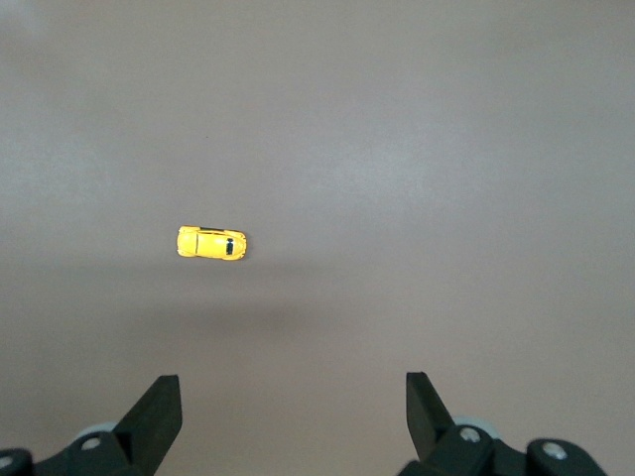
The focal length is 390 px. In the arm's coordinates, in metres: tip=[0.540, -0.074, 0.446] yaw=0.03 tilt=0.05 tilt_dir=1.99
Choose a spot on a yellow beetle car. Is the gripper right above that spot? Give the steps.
Yellow beetle car: pixel (201, 242)
Going straight down, the gripper lands at: (316, 258)
Offset right in the picture ≈ -0.169 m
Offset up in the picture ≈ 0.030 m
Picture right, in the arm's axes = (cos(yaw), sin(yaw)) = (cos(0.03), sin(0.03)) = (1.000, 0.030)
Picture up, in the arm's axes = (-sin(yaw), cos(yaw)) = (-0.030, 1.000)
Move = offset right × picture right + offset up × picture up = -0.169 × (1.000, 0.030) + 0.030 × (-0.030, 1.000) = (-0.170, 0.025) m
Target = tip + move = (0.540, -0.074) + (-0.170, 0.025) = (0.370, -0.049) m
Length of the move = √((-0.170)² + 0.025²) = 0.172 m
Lined up (within 0.02 m)? 0.172 ≥ 0.02, so no
